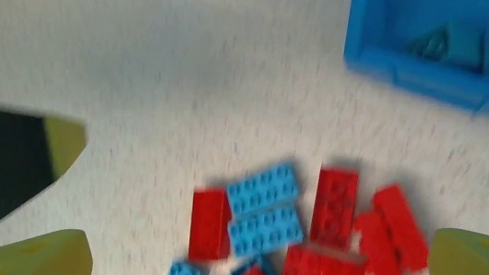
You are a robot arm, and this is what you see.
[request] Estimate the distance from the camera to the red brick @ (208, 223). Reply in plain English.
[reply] The red brick @ (208, 223) sits about 0.329 m away.
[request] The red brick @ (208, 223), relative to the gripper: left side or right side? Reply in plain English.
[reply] My answer: left.
